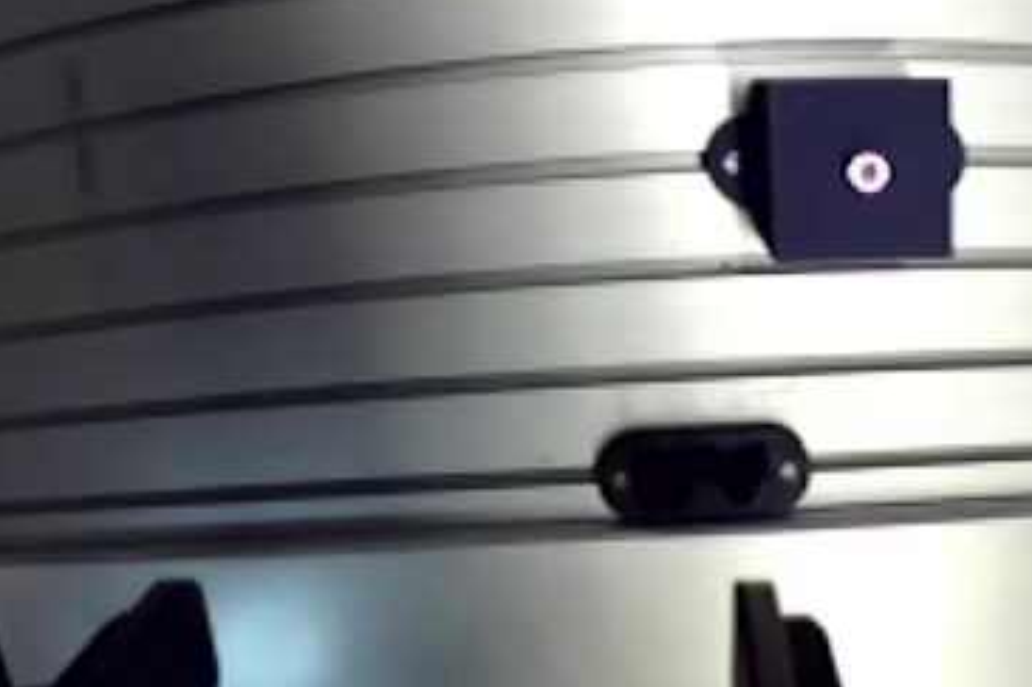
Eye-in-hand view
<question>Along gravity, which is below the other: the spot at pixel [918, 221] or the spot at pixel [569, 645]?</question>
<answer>The spot at pixel [569, 645].</answer>
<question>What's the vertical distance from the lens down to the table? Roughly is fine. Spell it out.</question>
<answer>Fifty centimetres.</answer>
